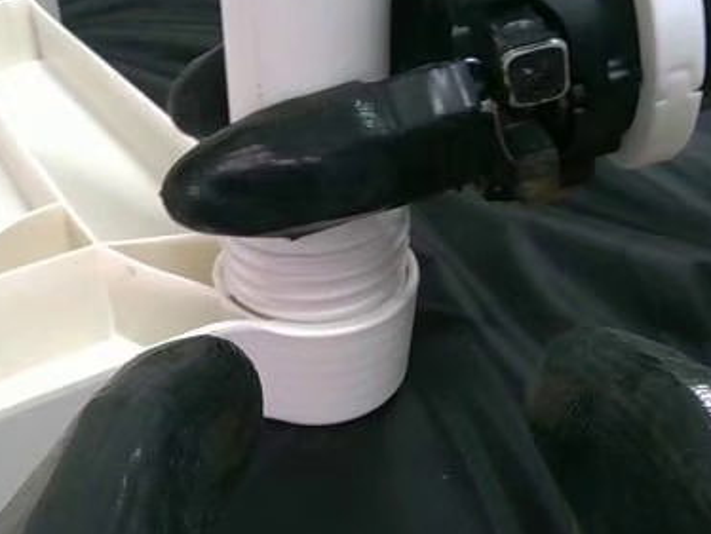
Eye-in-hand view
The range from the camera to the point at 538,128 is 16 cm.
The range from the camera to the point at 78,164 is 29 cm.
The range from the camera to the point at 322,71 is 16 cm.
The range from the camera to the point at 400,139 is 15 cm.
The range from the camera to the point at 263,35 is 15 cm.
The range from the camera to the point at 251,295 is 18 cm.
